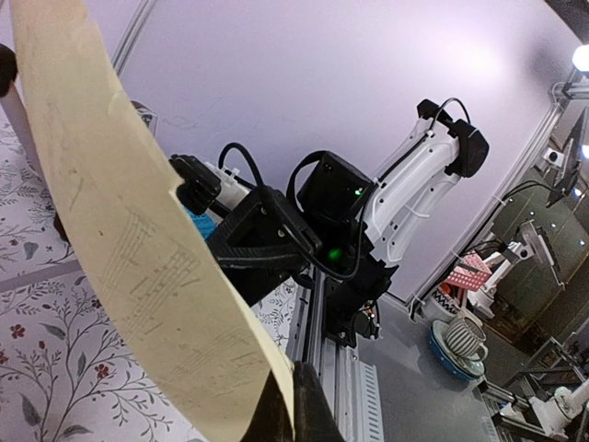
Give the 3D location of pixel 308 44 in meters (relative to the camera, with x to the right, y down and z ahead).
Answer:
(0.039, -0.393, 0.643)

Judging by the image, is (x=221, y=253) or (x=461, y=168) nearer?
(x=221, y=253)

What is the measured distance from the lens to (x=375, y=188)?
350 millimetres

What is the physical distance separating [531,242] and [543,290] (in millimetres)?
4007

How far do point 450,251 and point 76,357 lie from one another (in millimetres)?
817

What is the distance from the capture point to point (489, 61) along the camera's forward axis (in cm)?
59.3

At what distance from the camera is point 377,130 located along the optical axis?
68.8cm

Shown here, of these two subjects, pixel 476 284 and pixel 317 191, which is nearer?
pixel 317 191

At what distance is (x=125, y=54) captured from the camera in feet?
2.218

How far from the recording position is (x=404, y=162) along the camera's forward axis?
375 mm

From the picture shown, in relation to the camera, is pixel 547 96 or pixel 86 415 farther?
pixel 547 96

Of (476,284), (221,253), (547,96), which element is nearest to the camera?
(221,253)

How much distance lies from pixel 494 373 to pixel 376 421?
11.199 ft

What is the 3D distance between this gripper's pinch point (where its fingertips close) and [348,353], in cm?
44.5

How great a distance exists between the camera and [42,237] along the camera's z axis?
1.047ft

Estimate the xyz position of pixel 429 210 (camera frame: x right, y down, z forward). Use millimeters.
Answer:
(223, -11, 475)

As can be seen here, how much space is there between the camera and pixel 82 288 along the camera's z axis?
12.06 inches

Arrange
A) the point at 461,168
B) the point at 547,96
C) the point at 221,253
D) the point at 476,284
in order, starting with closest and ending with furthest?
1. the point at 221,253
2. the point at 461,168
3. the point at 547,96
4. the point at 476,284

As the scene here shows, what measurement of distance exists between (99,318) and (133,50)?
2.341 feet

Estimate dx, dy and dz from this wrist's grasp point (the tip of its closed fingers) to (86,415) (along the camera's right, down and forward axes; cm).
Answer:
(-18.1, 12.3, 10.2)

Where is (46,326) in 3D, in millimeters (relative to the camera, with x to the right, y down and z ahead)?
(-249, 111, 238)

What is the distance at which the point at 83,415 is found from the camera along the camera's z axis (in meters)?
0.194

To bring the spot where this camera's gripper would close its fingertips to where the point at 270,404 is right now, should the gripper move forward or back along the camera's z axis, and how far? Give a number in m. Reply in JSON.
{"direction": "back", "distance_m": 0.025}

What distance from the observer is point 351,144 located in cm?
70.6

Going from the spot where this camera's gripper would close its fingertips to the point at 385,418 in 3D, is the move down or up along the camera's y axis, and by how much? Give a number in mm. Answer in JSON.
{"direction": "down", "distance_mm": 253}

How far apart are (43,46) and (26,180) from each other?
43.3cm

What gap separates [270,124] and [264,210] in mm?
534
